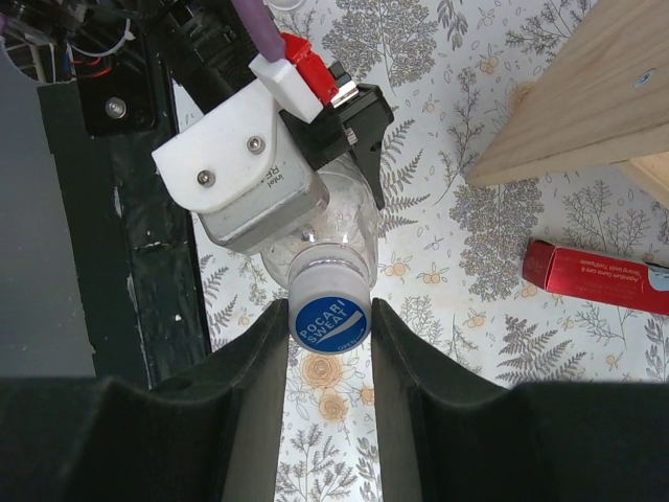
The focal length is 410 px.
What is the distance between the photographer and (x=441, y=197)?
0.40 metres

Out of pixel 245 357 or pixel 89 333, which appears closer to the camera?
pixel 245 357

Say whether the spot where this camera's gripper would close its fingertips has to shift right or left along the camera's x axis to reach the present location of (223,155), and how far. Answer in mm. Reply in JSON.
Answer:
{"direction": "left", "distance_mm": 35}

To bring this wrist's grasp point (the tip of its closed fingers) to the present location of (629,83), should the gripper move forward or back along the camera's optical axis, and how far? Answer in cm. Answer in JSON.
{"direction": "forward", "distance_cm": 4.7}

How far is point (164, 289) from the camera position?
414mm

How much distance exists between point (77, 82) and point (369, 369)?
400mm

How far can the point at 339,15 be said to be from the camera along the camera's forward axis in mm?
381

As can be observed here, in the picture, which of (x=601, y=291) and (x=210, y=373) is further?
(x=601, y=291)

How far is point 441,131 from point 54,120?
377 mm

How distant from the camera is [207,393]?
6.7cm

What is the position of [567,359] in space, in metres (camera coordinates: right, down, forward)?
(0.233, 0.104, 0.408)

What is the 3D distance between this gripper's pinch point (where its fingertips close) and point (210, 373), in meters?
0.07

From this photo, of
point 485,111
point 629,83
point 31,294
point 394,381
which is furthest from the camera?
point 31,294

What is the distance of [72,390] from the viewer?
0.03 m

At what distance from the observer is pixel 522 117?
0.34 m

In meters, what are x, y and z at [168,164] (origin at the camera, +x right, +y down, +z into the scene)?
(-0.056, -0.031, 0.138)

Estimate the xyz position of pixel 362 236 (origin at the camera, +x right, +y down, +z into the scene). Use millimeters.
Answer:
(12, -8, 175)

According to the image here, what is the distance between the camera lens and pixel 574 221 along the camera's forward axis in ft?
1.29

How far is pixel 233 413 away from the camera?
6.0 cm

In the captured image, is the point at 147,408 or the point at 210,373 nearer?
the point at 147,408

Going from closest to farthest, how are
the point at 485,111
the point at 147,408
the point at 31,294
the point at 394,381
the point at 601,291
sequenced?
the point at 147,408, the point at 394,381, the point at 601,291, the point at 485,111, the point at 31,294

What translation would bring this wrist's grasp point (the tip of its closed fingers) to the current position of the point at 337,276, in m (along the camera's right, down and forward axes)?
(0.002, -0.012, -0.009)

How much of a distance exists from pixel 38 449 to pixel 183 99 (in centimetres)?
41.4

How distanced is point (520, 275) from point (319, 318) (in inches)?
12.75

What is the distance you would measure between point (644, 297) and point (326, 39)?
367 millimetres

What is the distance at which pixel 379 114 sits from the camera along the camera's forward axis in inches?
7.29

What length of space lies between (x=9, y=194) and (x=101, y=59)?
0.541ft
